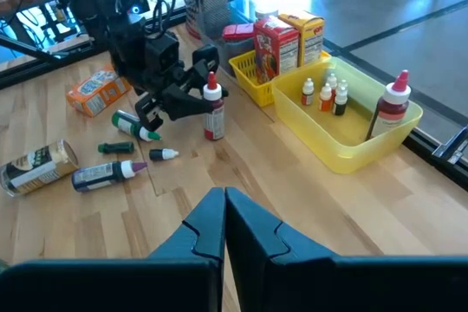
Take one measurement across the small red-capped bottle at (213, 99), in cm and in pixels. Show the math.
Physical size ≈ 11.0 cm
Opposite edges: (213, 73), (214, 139)
Apparent size = √((214 - 213)² + (139 - 73)²) = 66 px
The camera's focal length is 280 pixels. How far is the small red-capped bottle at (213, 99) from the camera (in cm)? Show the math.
Distance from the camera = focal length × physical size / apparent size = 280 × 11.0 / 66 = 46.7 cm
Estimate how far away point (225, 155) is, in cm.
45.5
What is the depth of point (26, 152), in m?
0.561
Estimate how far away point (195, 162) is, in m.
0.457
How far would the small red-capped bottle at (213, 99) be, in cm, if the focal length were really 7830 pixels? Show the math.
Distance from the camera = focal length × physical size / apparent size = 7830 × 11.0 / 66 = 1305.0 cm
